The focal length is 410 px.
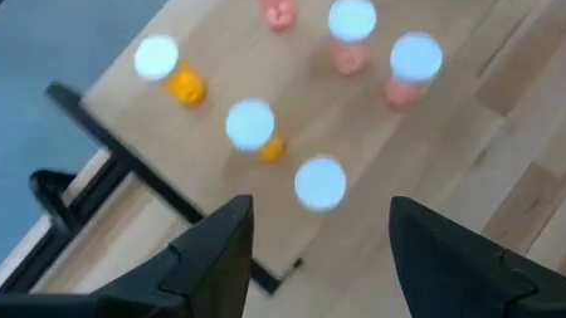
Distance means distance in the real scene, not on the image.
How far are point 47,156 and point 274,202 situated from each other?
4.624 ft

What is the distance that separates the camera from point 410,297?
9.4 cm

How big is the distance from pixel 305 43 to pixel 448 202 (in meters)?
0.223

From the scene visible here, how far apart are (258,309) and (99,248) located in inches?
7.22

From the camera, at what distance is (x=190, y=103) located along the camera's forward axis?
0.290 metres

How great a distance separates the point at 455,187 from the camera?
401 mm

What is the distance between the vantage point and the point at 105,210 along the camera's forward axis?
0.445 metres

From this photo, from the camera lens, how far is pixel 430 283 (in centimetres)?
8.3

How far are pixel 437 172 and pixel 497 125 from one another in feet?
0.259

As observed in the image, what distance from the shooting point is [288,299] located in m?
0.409

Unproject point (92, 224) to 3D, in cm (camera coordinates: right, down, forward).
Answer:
(-20.5, 7.0, 44.3)

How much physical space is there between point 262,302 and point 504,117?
308 mm

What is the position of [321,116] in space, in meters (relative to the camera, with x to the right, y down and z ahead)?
(0.027, -0.030, 0.281)

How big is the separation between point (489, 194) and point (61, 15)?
1632 mm

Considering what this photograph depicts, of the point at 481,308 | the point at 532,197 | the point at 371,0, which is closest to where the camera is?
the point at 481,308

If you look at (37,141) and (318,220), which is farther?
(37,141)

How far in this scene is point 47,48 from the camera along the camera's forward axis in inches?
59.07

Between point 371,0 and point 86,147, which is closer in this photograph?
point 371,0

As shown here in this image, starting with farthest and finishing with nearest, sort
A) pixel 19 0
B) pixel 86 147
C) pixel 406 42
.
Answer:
pixel 19 0 > pixel 86 147 > pixel 406 42

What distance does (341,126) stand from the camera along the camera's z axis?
27.8 cm

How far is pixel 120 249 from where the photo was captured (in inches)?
17.31

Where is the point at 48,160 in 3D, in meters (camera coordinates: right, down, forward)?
(-0.812, 0.004, 1.422)

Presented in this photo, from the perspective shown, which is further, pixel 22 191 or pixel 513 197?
pixel 22 191
